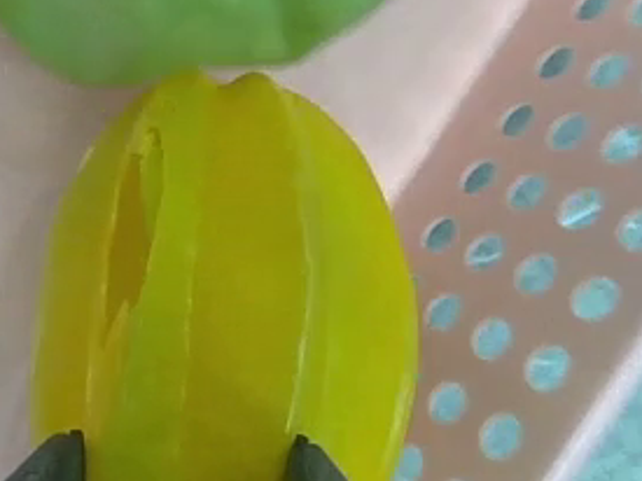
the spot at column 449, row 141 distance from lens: 234mm.
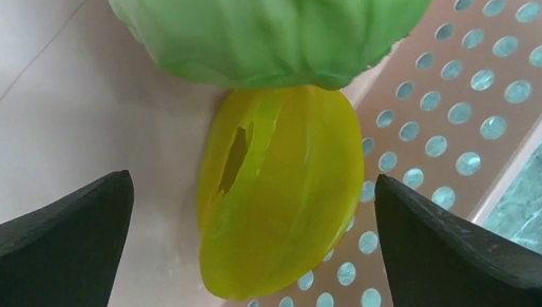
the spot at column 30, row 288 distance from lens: 88mm.
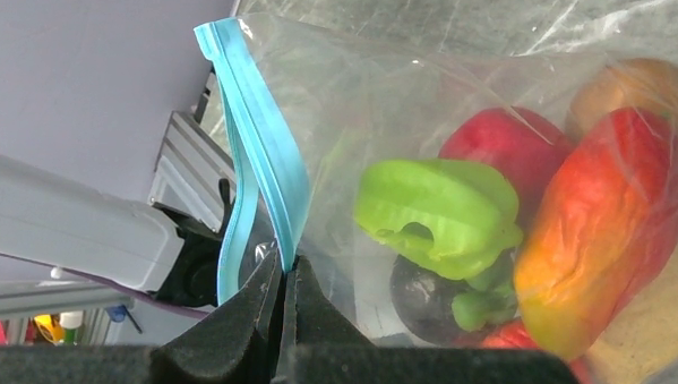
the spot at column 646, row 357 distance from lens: 243mm.
